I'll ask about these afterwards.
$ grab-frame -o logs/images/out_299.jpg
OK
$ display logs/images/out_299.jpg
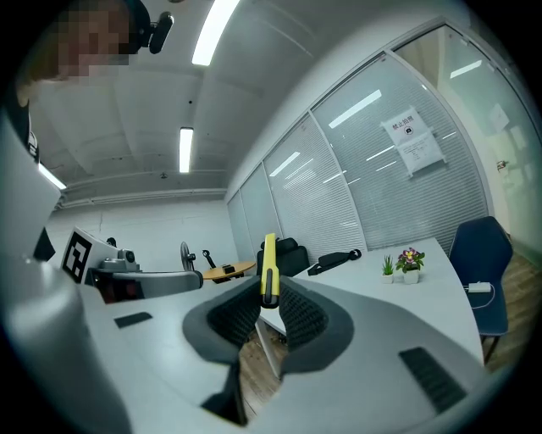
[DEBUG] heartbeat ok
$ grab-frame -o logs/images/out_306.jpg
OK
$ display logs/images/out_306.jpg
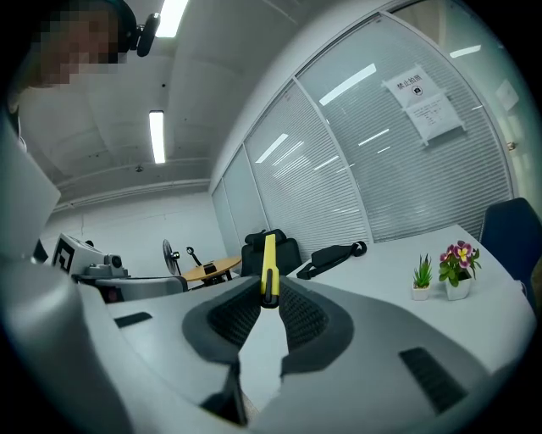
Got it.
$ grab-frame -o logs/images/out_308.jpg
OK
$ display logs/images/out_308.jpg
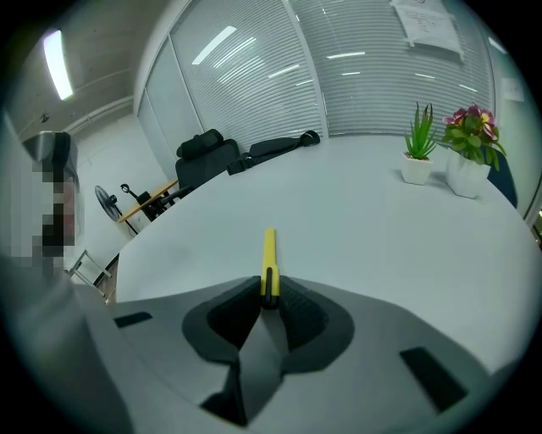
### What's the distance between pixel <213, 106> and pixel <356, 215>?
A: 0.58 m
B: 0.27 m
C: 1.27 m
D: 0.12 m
C: 1.27 m

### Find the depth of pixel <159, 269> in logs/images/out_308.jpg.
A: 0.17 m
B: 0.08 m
A: 0.17 m

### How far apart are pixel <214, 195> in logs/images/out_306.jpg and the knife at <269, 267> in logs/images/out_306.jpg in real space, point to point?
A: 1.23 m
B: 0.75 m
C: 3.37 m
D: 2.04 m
C: 3.37 m

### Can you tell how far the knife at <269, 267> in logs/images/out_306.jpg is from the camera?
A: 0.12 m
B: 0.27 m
A: 0.12 m

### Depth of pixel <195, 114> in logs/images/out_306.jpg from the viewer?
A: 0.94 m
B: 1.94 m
B: 1.94 m

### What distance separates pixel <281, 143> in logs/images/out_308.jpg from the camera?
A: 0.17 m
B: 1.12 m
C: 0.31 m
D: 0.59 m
D: 0.59 m

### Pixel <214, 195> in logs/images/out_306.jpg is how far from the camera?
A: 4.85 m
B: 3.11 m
B: 3.11 m

